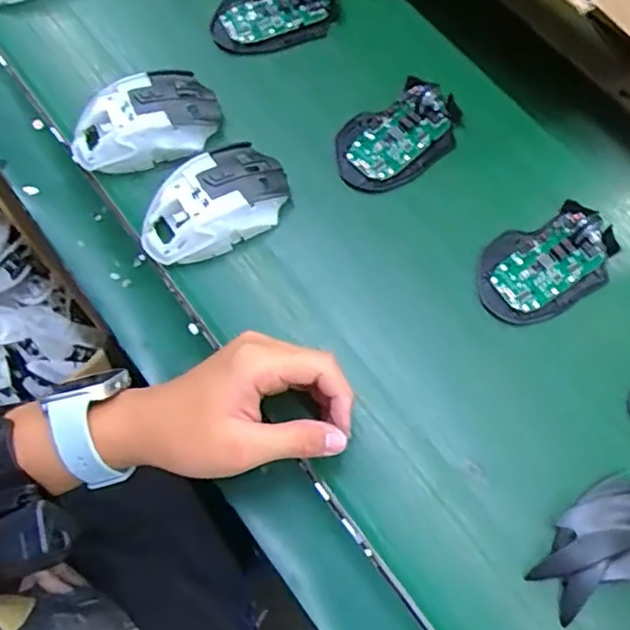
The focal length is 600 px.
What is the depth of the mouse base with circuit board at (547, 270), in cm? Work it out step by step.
Endpoints: (479, 299), (613, 230)
Real size: about 11.3 cm
Apparent size = sqrt((613 - 479)^2 + (299 - 230)^2) = 151 px
Depth = focal length * real size / apparent size = 600 * 11.3 / 151 = 44.9 cm
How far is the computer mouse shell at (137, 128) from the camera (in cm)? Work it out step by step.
Endpoints: (71, 150), (219, 103)
Real size: about 12.0 cm
Apparent size = sqrt((219 - 71)^2 + (150 - 103)^2) = 155 px
Depth = focal length * real size / apparent size = 600 * 12.0 / 155 = 46.5 cm
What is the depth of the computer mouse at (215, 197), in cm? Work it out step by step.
Endpoints: (140, 241), (281, 165)
Real size: about 12.0 cm
Apparent size = sqrt((281 - 140)^2 + (241 - 165)^2) = 160 px
Depth = focal length * real size / apparent size = 600 * 12.0 / 160 = 45.0 cm
